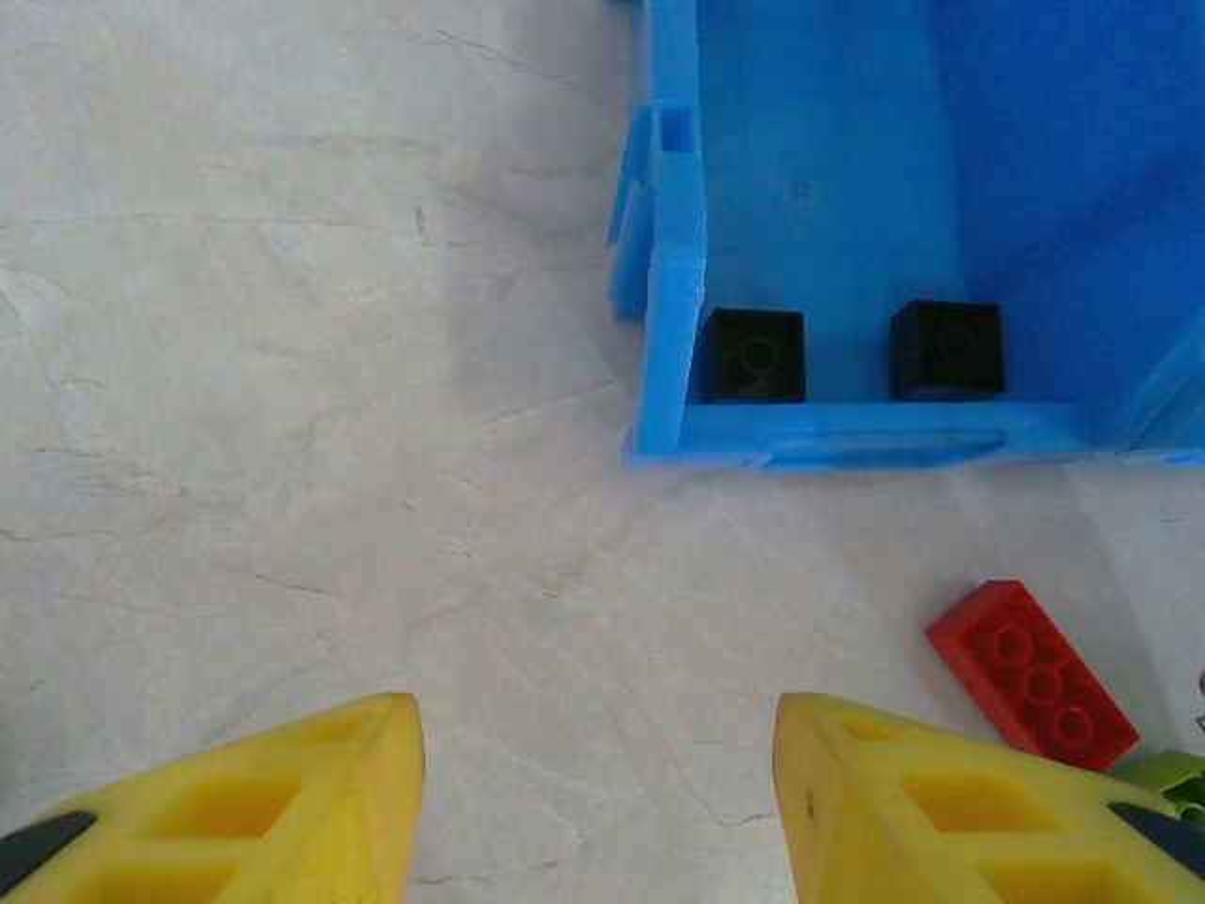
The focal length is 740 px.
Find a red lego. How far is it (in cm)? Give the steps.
Position in the image: (998, 641)
Edge pixels: (991, 718), (1074, 654)
Apparent span = sqrt((1074 - 991)**2 + (718 - 654)**2) = 105 px
Physical span ~ 3.5 cm
Depth = focal length * physical span / apparent span = 740 * 3.5 / 105 = 24.7 cm
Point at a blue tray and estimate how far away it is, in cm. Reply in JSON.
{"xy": [838, 161], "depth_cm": 29.0}
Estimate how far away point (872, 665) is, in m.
0.262
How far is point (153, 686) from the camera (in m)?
0.243
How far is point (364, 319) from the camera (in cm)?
27.0
